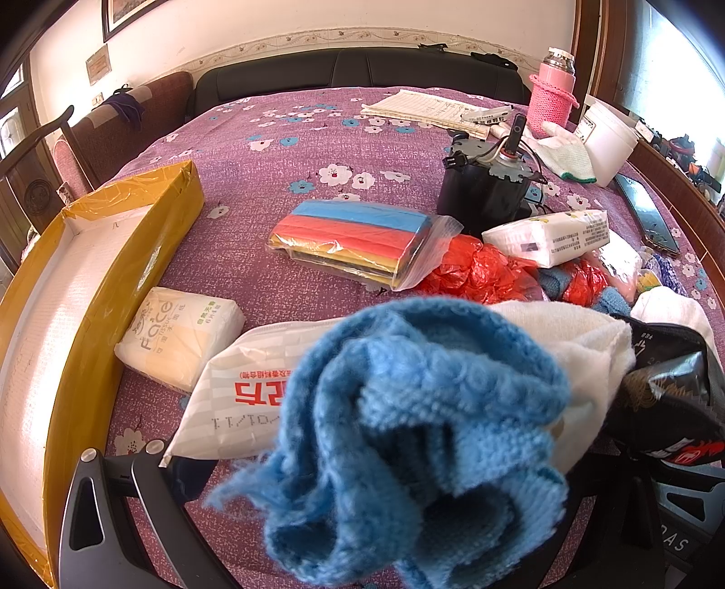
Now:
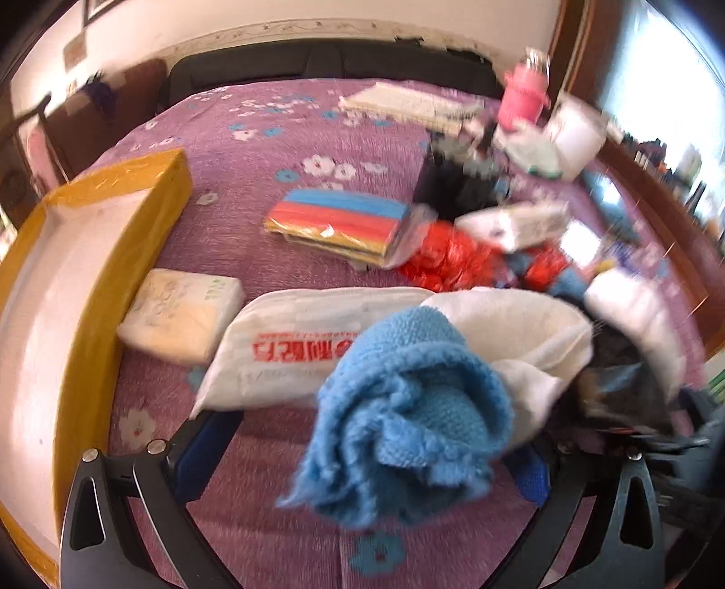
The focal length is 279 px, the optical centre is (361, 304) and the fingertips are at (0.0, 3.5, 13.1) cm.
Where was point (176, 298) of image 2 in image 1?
[170, 320]
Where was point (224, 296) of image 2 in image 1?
[217, 320]
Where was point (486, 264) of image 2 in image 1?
[516, 285]
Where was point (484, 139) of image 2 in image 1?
[511, 140]
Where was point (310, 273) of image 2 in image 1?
[317, 294]
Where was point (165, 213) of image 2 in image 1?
[171, 227]
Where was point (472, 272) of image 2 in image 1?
[500, 295]
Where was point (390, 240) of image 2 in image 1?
[406, 257]
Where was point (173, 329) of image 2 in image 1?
[165, 353]
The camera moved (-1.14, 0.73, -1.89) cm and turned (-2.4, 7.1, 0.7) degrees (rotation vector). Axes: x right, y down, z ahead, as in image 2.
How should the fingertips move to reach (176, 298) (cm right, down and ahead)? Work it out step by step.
Same point in image 1: (170, 320)
Lens distortion: significant, but it mostly cancels in the depth
With the camera's turn undone = (170, 320) rotated by (2.4, -7.1, -0.7) degrees = (115, 312)
Parallax in x = 115 - 176 = -61 px
Pixels from centre = 115 - 361 = -246 px
Depth = (focal length * move right - pixels from centre * move ahead) / parallax = (279 * (-1.14) - (-246) * (-1.89)) / (-61) = (-318.06 - 464.94) / (-61) = -783 / (-61) = 12.8 cm
Right of the camera: about -10.1 cm
Down from the camera: about -0.3 cm
From the fingertips = (right, down, depth) - fingertips = (-10.1, -0.3, 12.8) - (0.0, 3.5, 13.1) = (-10.1, -3.8, -0.3) cm
Is that point where the fingertips would close? no
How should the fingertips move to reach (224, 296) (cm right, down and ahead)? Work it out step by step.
Same point in image 1: (217, 320)
Lens distortion: significant, but it mostly cancels in the depth
With the camera's turn undone = (217, 320) rotated by (2.4, -7.1, -0.7) degrees = (170, 311)
Parallax in x = 170 - 224 = -54 px
Pixels from centre = 170 - 361 = -191 px
Depth = (focal length * move right - pixels from centre * move ahead) / parallax = (279 * (-1.14) - (-191) * (-1.89)) / (-54) = (-318.06 - 360.99) / (-54) = -679.05 / (-54) = 12.6 cm
Right of the camera: about -6.8 cm
Down from the camera: about -0.4 cm
From the fingertips = (right, down, depth) - fingertips = (-6.8, -0.4, 12.6) - (0.0, 3.5, 13.1) = (-6.8, -3.9, -0.5) cm
Is that point where the fingertips would close? no
